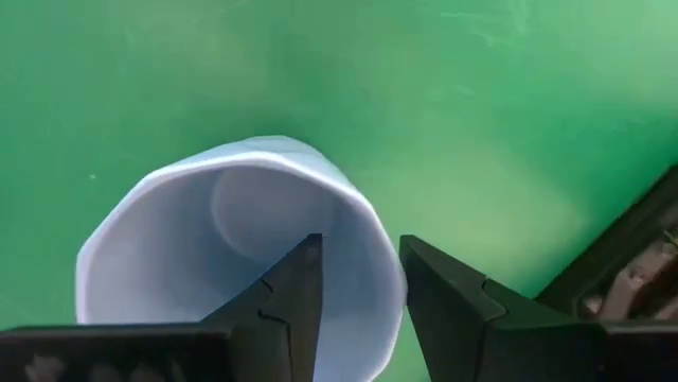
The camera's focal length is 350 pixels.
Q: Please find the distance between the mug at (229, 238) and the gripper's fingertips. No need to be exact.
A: 3 inches
